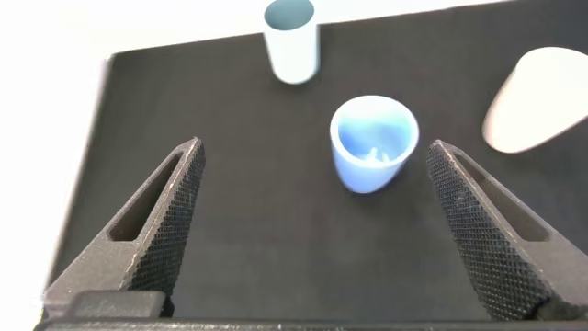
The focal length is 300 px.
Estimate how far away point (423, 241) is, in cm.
32.8
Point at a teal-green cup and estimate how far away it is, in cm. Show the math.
Location: (291, 40)
Endpoints: (265, 42), (318, 42)
Span in pixels = 318 - 265 = 53 px
Physical span: about 6.8 cm
Distance from the camera = focal length * physical span / span in pixels = 300 * 6.8 / 53 = 38.5 cm
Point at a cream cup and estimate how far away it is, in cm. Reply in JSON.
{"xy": [537, 99], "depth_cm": 27.9}
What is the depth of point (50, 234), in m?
0.388
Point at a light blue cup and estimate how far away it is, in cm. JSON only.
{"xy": [372, 142], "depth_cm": 34.4}
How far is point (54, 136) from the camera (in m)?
0.412
